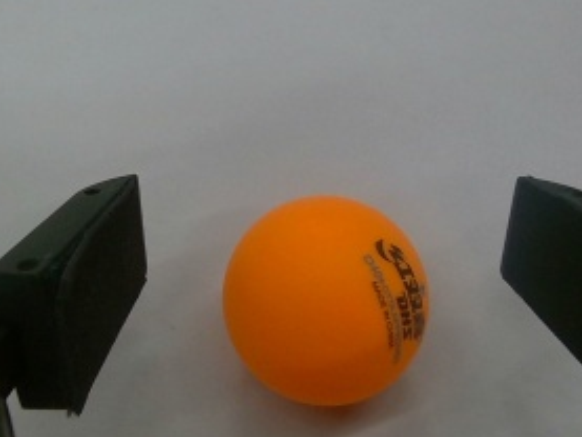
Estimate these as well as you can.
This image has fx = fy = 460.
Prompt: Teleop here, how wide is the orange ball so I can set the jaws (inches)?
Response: 1.5

